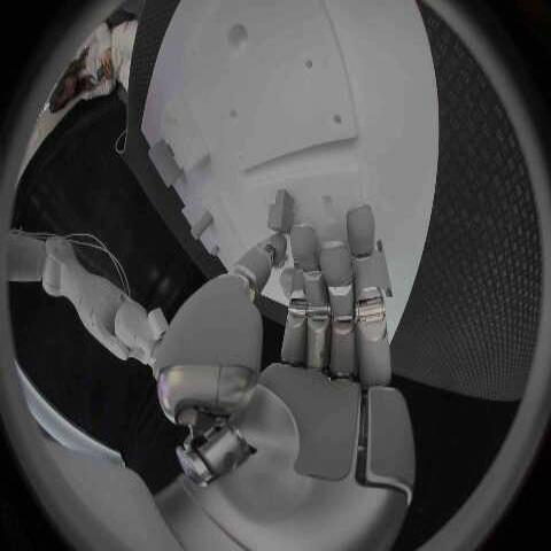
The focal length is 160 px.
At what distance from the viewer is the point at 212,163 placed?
0.522 feet

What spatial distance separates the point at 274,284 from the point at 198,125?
0.754ft

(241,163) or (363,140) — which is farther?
(241,163)

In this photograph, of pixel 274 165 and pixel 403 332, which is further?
pixel 403 332

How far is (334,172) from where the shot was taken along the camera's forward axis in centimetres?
9.5

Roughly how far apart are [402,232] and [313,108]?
3.77 inches

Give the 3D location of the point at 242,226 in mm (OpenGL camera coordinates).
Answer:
(-49, 56, -214)

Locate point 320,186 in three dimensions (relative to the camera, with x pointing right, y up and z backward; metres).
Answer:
(0.033, 0.054, -0.107)

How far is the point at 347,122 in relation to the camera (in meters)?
0.068

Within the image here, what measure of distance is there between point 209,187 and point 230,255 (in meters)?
0.124

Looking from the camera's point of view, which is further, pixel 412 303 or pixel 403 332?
pixel 403 332

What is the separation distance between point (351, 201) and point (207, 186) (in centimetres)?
19.3

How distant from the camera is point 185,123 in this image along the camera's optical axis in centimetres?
11.8

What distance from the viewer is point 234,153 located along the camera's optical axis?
0.127 m

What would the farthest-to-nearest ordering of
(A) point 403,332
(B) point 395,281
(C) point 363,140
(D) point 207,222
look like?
(D) point 207,222
(A) point 403,332
(B) point 395,281
(C) point 363,140

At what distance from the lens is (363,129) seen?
0.070 m

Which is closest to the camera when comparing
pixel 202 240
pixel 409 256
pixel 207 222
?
pixel 409 256

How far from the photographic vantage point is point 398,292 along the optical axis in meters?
0.130

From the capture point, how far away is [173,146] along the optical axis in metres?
0.150

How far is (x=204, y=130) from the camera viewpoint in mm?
127

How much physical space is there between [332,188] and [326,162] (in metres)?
0.016

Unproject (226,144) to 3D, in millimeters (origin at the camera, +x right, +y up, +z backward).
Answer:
(-50, 104, -128)

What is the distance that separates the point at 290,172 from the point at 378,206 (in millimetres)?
73
